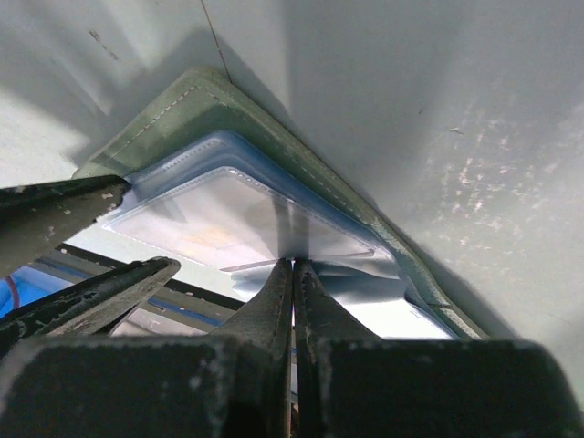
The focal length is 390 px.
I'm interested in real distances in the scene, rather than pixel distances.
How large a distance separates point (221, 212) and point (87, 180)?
4.1cm

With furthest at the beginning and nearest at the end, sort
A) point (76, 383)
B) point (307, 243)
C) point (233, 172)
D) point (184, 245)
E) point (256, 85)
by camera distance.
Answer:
point (184, 245)
point (307, 243)
point (233, 172)
point (256, 85)
point (76, 383)

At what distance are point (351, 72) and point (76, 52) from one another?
6.5 centimetres

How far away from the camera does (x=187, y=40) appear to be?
0.076 meters

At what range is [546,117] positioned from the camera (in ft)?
0.206

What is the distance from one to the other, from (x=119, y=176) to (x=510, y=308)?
5.22 inches

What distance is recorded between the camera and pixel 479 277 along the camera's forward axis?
115 mm

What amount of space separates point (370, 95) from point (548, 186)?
0.129ft

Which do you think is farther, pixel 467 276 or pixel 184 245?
pixel 184 245

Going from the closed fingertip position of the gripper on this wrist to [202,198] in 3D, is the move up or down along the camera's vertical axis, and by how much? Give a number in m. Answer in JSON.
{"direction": "up", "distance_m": 0.024}

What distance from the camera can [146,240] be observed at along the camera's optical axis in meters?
0.169

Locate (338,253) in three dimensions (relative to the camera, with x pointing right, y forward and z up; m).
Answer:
(0.014, 0.123, -0.011)

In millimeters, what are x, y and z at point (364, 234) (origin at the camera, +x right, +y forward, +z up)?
(20, 109, -4)

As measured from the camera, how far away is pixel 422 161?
82 millimetres

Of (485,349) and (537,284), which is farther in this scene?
(537,284)

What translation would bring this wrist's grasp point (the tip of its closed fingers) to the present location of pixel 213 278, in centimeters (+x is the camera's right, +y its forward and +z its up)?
(-4.6, 7.4, -1.6)

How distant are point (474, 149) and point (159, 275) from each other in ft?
0.311

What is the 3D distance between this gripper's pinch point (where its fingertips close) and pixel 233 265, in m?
0.033

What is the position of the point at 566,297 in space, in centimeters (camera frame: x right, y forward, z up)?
(7.7, 10.8, -2.2)

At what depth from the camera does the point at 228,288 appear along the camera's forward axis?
0.754ft

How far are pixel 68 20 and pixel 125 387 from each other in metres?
0.082

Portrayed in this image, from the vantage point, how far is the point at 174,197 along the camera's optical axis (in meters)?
0.124

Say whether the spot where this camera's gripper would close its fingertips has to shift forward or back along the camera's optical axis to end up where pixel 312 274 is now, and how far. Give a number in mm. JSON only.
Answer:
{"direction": "back", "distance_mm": 25}

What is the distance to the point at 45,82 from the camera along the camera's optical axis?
0.349 feet

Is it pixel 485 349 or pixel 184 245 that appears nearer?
pixel 485 349

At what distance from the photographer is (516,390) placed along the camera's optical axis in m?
0.031

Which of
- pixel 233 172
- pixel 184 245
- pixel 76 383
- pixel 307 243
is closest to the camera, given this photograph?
pixel 76 383
